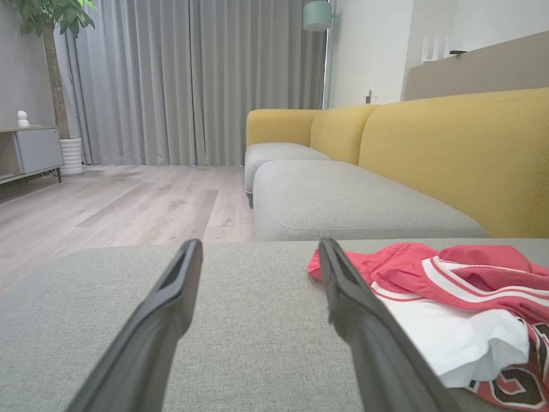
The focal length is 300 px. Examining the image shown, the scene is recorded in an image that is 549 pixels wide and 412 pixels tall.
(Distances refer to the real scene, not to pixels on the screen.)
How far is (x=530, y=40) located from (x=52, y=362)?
156.9 centimetres

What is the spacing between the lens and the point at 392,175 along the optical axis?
1376 mm

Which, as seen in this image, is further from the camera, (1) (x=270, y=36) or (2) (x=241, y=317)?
(1) (x=270, y=36)

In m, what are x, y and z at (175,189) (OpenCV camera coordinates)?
(-0.834, -0.138, 2.476)

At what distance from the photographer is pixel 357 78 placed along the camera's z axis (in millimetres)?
2676

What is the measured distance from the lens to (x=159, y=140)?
12.019 ft

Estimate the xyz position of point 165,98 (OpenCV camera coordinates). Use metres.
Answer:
(-1.311, -1.282, 3.563)

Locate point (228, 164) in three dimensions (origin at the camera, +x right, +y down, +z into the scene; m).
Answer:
(-0.586, -0.528, 3.833)

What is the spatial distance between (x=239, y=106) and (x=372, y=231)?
3299mm

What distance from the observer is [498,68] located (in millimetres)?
1220

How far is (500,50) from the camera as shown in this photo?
1.217 metres

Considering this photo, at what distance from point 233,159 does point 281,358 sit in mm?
3691

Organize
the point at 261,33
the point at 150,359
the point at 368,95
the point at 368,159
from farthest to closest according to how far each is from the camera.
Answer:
1. the point at 261,33
2. the point at 368,95
3. the point at 368,159
4. the point at 150,359

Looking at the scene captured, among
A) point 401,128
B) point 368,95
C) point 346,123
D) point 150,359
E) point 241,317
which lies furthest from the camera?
point 368,95

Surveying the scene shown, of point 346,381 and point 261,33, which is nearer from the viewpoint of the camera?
point 346,381

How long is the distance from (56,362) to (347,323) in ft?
0.944

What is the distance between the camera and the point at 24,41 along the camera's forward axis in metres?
2.611

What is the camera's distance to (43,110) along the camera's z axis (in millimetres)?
2874

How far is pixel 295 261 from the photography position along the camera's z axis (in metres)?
0.432

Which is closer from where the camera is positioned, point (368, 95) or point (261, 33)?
point (368, 95)

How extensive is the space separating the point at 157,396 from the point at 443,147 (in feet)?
3.852

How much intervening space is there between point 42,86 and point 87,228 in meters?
2.281

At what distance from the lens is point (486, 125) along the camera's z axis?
0.867 metres
